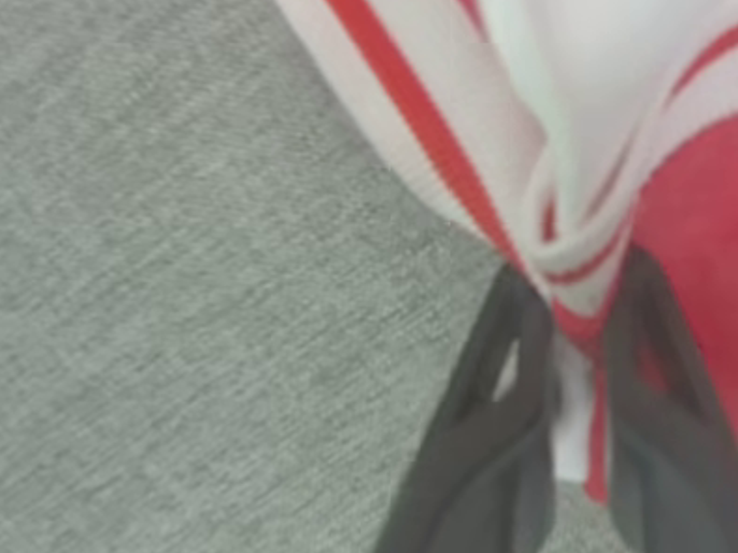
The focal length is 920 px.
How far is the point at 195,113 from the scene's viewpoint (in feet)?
0.455

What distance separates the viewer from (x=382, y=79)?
126 millimetres

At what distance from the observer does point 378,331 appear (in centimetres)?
14.1

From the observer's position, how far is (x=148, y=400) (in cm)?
15.1

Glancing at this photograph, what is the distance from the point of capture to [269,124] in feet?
0.449

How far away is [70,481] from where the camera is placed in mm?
157

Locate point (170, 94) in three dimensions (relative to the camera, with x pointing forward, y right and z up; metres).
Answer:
(0.139, -0.027, 0.026)

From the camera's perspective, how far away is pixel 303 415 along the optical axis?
0.147 meters

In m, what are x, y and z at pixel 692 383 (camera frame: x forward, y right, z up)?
(0.079, 0.029, -0.010)

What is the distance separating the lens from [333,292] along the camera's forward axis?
0.463ft

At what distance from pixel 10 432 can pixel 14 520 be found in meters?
0.015

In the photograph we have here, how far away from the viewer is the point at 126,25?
0.138 meters

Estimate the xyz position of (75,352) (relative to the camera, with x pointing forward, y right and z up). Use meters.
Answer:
(0.152, -0.041, -0.011)
